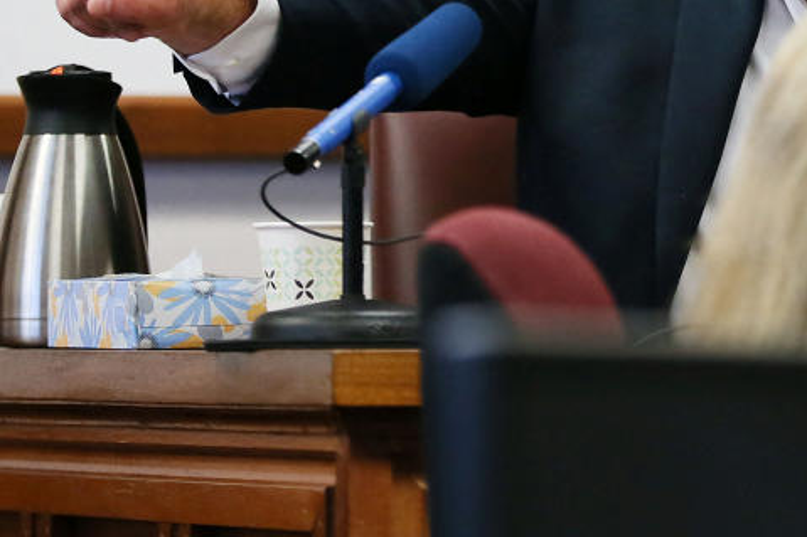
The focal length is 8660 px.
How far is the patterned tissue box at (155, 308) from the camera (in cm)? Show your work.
Opposite edges: (48, 312), (264, 312)
True size across the view ≈ 21.2 cm
Size in pixels = 264 - 48 = 216 px
Depth = focal length × true size / size in pixels = 8660 × 21.2 / 216 = 850.0 cm
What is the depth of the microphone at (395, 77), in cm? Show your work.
Opposite edges: (297, 174), (471, 9)
True size across the view ≈ 23.3 cm
Size in pixels = √((471 - 297)² + (174 - 9)²) = 240 px
Depth = focal length × true size / size in pixels = 8660 × 23.3 / 240 = 840.7 cm
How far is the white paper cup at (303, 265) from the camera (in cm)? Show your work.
Opposite edges: (275, 220), (275, 310)
True size across the view ≈ 9.5 cm
Size in pixels = 310 - 220 = 90 px
Depth = focal length × true size / size in pixels = 8660 × 9.5 / 90 = 914.1 cm
